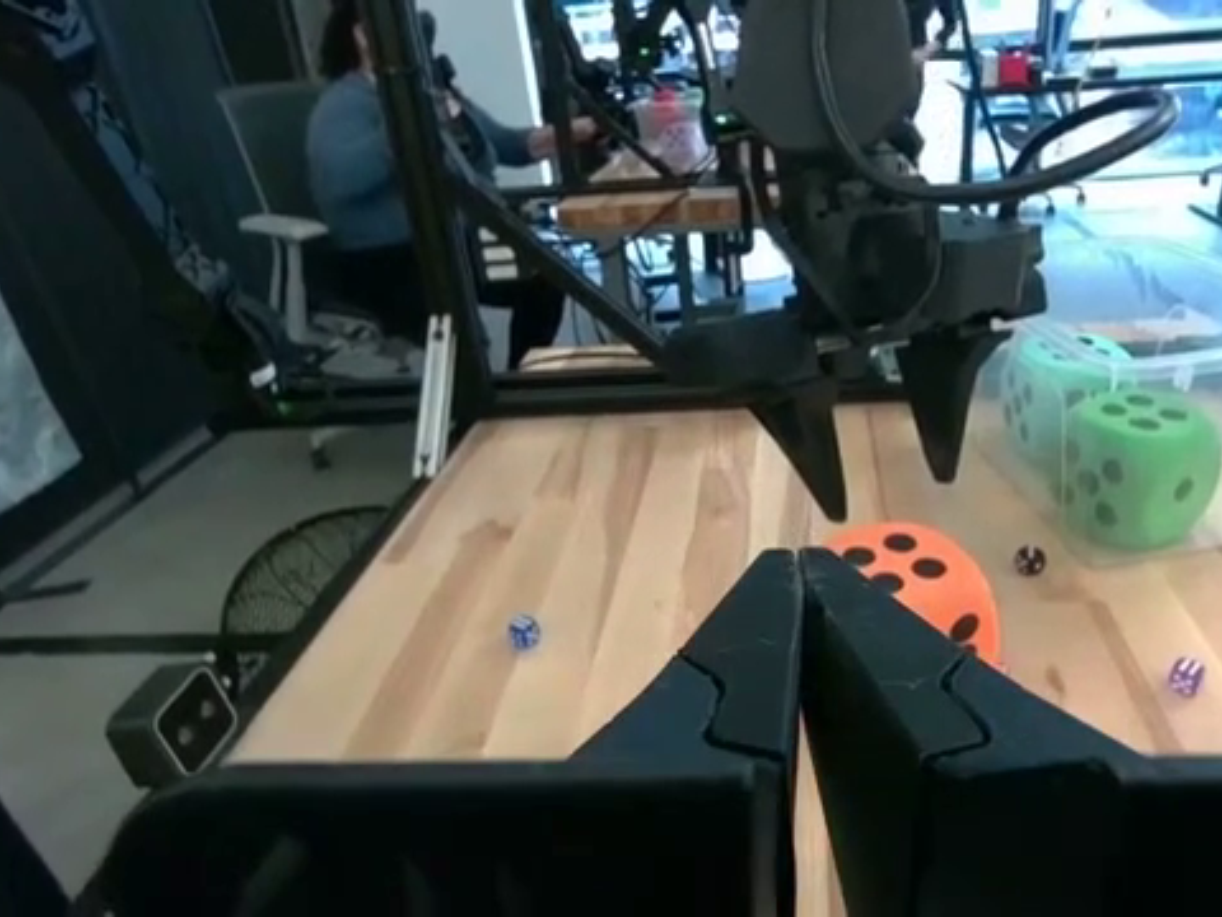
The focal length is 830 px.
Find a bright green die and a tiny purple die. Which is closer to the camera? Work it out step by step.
Bright green die: at (1146, 441), depth ~ 48.4 cm
Tiny purple die: at (1185, 678), depth ~ 42.9 cm
Compare the depths: 42.9 < 48.4
Answer: tiny purple die
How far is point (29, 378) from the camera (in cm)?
217.5
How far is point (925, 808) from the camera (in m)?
0.062
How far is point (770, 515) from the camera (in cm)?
61.8
